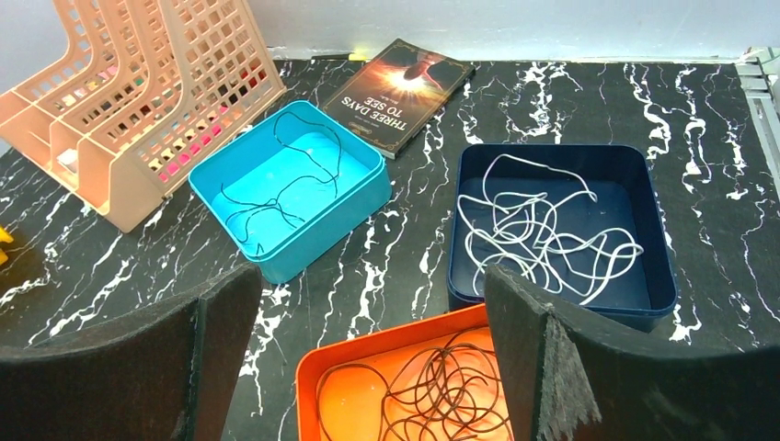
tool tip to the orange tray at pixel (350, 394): 10.0 in
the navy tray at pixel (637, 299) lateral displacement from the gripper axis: 9.4 in to the right
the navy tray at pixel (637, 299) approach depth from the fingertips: 3.8 in
